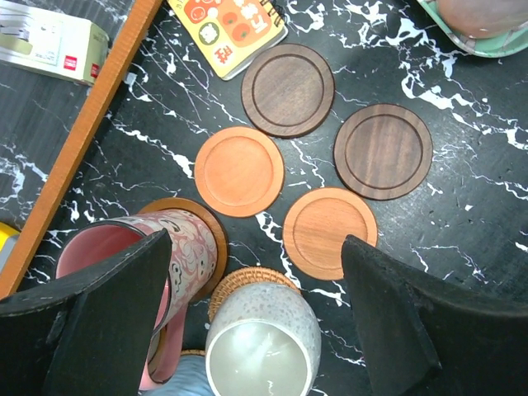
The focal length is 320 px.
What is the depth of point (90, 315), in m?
0.080
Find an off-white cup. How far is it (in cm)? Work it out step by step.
Location: (262, 348)
Endpoints: (207, 339), (320, 339)
Size in the image = 320 - 207 = 113 px
Actual size ~ 8.7 cm
Depth = focal length * actual size / size in the image = 320 * 8.7 / 113 = 24.6 cm
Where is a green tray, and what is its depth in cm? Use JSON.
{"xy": [506, 44], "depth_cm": 28.0}
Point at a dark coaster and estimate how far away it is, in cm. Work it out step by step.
Location: (289, 82)
Endpoints: (287, 44), (287, 137)
Size in the image = 137 - 44 = 93 px
Actual size ~ 8.8 cm
Depth = focal length * actual size / size in the image = 320 * 8.8 / 93 = 30.3 cm
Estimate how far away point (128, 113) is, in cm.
34.0
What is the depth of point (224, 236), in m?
0.323
